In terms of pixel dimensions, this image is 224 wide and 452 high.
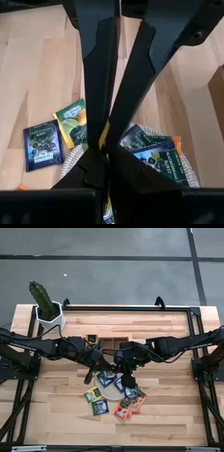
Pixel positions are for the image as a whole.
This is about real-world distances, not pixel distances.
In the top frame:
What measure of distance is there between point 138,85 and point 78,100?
283 mm

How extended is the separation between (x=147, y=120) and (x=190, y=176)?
4.00 inches

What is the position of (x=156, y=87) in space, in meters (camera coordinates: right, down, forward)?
(0.075, -0.043, 0.361)

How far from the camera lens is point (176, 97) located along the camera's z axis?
0.35 meters

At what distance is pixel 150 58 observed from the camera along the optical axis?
3.15 inches

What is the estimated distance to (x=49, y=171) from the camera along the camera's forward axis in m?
0.31

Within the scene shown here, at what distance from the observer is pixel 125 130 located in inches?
3.38

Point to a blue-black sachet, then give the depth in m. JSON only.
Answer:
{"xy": [40, 144], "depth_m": 0.323}

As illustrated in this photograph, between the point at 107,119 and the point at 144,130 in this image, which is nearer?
the point at 107,119

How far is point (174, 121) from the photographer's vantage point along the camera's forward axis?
1.095 ft

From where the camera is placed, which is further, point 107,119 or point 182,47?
point 182,47

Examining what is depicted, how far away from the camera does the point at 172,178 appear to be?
0.28 m

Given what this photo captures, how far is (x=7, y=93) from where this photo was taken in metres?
0.38

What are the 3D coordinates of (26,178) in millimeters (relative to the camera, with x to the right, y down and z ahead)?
(-136, 106, 305)

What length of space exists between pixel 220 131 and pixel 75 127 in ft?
0.72

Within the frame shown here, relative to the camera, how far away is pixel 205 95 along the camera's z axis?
350 millimetres

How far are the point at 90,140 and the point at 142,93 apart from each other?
3.0cm

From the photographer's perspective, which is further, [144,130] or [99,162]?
[144,130]
